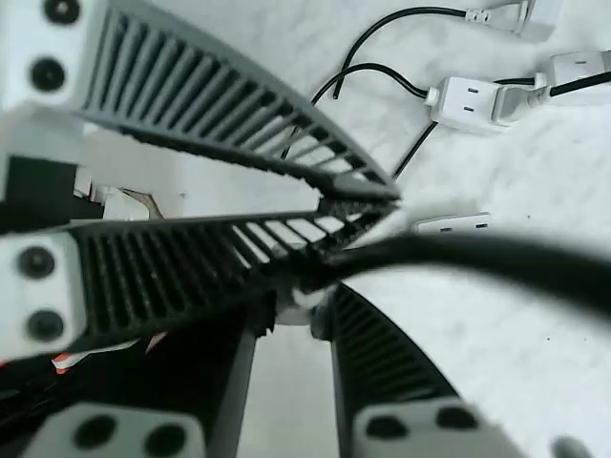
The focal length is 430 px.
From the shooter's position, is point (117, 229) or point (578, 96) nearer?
point (117, 229)

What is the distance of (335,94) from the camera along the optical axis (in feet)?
1.00

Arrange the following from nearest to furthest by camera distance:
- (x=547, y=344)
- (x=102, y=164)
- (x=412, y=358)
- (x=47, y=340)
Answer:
(x=47, y=340), (x=412, y=358), (x=547, y=344), (x=102, y=164)

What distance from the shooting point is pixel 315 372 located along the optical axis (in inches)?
10.64

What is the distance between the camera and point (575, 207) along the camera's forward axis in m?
0.28

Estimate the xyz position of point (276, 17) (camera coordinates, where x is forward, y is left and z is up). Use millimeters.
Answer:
(322, 28, 158)

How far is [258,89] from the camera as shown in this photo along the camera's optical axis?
0.08m

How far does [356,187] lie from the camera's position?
0.297ft

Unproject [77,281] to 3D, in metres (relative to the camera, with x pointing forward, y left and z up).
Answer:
(0.078, 0.043, -0.009)

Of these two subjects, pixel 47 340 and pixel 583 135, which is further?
pixel 583 135

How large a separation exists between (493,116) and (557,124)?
0.05 meters

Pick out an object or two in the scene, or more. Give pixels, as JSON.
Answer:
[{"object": "black cord", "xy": [449, 256]}]

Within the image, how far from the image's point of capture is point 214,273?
0.299 ft

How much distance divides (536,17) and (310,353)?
26.5 cm

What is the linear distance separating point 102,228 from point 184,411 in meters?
0.04

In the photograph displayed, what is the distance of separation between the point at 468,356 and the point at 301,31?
0.25m

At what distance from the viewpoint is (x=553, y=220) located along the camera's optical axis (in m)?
0.28

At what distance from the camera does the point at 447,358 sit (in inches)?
10.57
